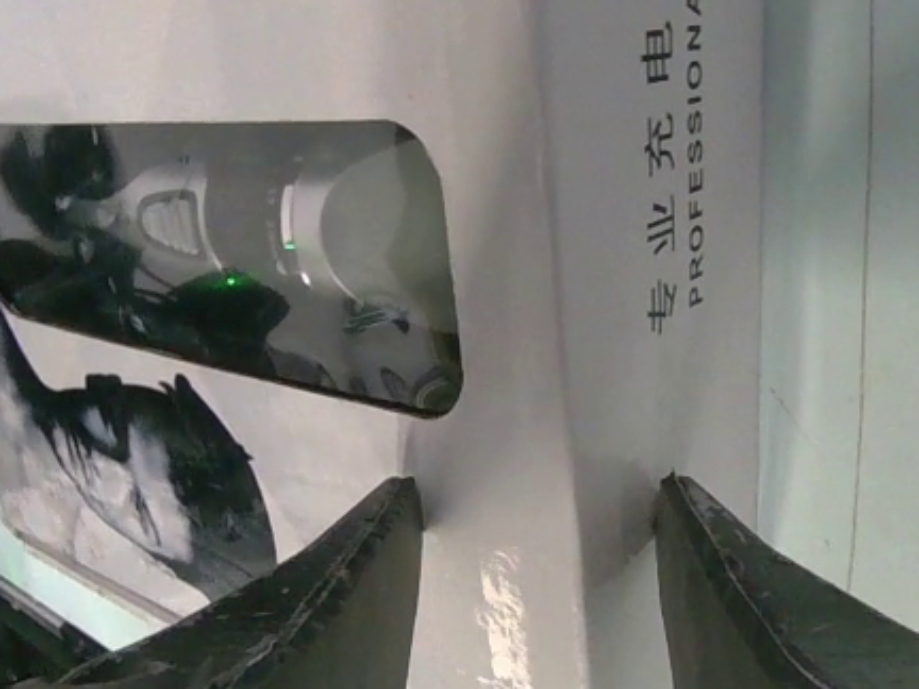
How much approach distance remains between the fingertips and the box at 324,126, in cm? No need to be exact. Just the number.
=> 3
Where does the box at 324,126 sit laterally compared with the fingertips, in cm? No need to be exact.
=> left 3
